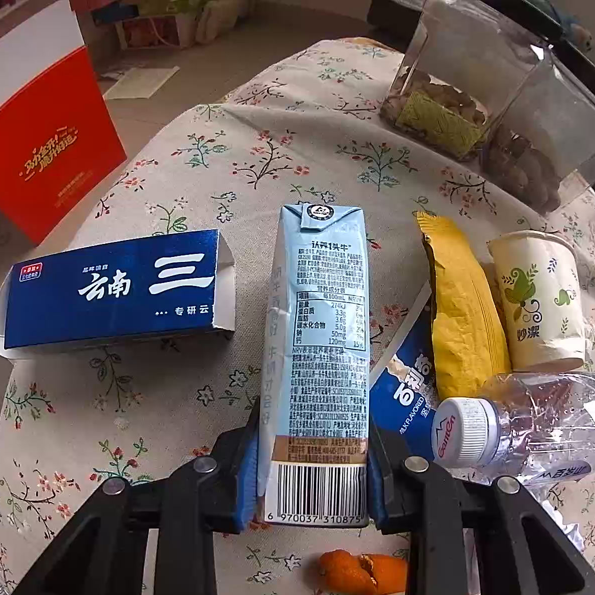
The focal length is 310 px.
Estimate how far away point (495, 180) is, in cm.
21.3
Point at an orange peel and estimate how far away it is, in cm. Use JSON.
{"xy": [362, 573], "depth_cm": 11.5}
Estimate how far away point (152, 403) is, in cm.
14.0
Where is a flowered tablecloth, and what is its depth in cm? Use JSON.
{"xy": [127, 400], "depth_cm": 13.8}
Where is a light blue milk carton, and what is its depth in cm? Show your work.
Position in the image: (320, 345)
Edge pixels: (262, 364), (368, 366)
Apparent size = sqrt((368 - 262)^2 + (366 - 364)^2) = 106 px
Actual size ≈ 3.3 cm
Depth = focal length * actual size / apparent size = 310 * 3.3 / 106 = 9.7 cm
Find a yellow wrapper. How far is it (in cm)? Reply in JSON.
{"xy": [463, 310], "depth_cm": 13.7}
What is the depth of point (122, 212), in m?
0.162
